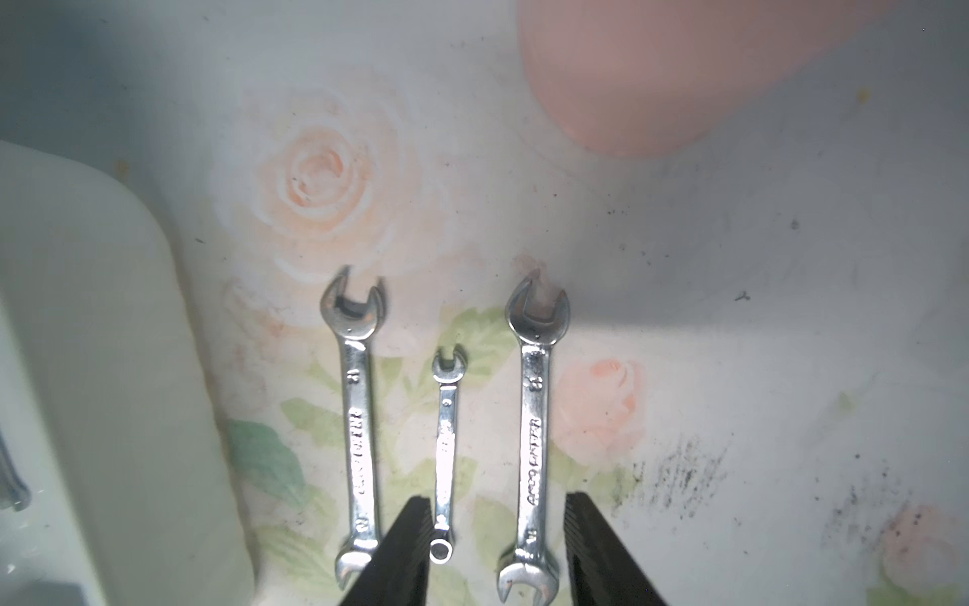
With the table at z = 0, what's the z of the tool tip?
The drop is 0.062 m.
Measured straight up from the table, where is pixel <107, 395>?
Its height is 0.048 m.
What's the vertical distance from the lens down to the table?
It's 0.146 m up.
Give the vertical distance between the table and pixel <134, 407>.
Its height is 0.041 m.
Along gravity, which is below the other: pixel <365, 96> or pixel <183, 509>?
It's pixel <365, 96>.
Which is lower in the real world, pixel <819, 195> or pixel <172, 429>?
Pixel <819, 195> is lower.
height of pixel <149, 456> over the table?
Its height is 0.041 m.
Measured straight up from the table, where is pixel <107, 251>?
Its height is 0.035 m.
